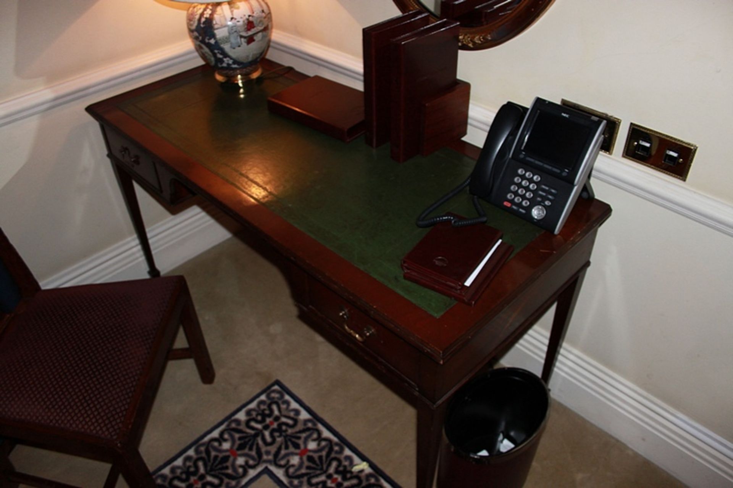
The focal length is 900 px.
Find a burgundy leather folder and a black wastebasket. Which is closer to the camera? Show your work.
Burgundy leather folder: at (456, 260), depth: about 160.6 cm
Black wastebasket: at (493, 431), depth: about 202.3 cm
Compare the depths: 160.6 < 202.3
Answer: burgundy leather folder
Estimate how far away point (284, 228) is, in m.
1.74
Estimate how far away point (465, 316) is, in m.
1.56
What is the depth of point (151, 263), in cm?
255.4
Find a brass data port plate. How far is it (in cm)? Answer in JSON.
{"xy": [659, 151], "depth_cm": 169.4}
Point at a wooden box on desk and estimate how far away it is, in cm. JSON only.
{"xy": [322, 107], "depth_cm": 205.6}
